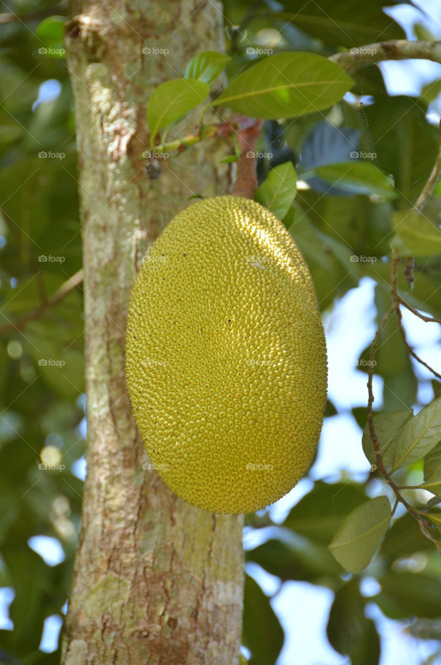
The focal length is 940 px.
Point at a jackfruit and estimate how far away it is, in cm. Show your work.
Position in the image: (227, 358)
Endpoints: (218, 198), (235, 512)
Apparent size = sqrt((235 - 218)^2 + (512 - 198)^2) = 314 px
True size ≈ 29.4 cm
Distance from the camera = focal length * true size / apparent size = 940 * 29.4 / 314 = 88.0 cm
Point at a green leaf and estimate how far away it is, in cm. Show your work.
Position in the image: (286, 85)
Endpoints: (211, 103), (350, 78)
Apparent size = sqrt((350 - 211)^2 + (103 - 78)^2) = 141 px
True size ≈ 14.6 cm
Distance from the camera = focal length * true size / apparent size = 940 * 14.6 / 141 = 97.3 cm
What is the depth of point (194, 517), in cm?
96.4
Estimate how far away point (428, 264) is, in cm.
125.7
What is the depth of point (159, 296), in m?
0.929
